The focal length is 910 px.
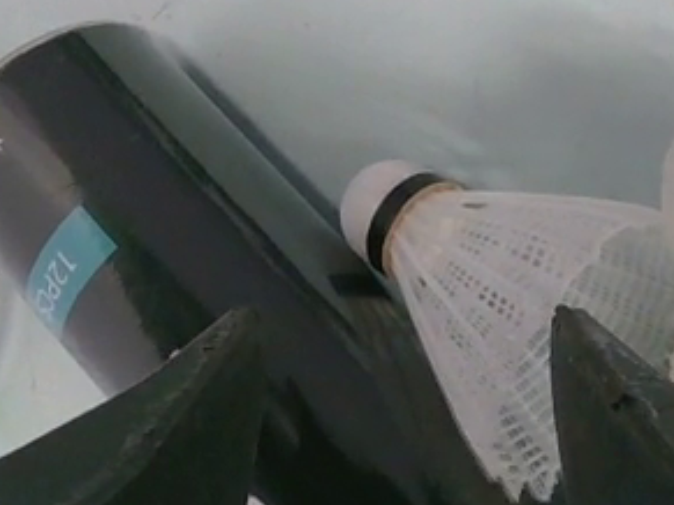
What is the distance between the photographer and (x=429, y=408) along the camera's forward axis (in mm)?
182

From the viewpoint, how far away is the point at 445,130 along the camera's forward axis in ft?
0.694

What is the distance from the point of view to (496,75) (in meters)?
0.201

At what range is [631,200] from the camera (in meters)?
0.191

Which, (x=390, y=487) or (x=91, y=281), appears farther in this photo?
(x=91, y=281)

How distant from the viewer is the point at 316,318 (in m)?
0.186

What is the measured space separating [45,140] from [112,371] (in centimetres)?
5.2

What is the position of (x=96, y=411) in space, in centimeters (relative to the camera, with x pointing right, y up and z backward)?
(-2.7, -1.8, -10.4)

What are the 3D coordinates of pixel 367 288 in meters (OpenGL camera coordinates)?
(0.007, -0.008, -0.197)

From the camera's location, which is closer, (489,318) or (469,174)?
(489,318)

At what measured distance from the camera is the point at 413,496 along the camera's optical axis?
175mm

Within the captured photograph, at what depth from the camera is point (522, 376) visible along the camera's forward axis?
0.530 feet

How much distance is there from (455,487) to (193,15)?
143 mm

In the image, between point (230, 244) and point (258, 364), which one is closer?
point (258, 364)

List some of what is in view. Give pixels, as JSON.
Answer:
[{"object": "white mesh shuttlecock", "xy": [480, 320]}]

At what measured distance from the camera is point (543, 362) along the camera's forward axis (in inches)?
6.29

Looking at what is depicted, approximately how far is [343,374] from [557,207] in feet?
0.175

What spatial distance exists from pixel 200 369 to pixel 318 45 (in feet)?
0.420
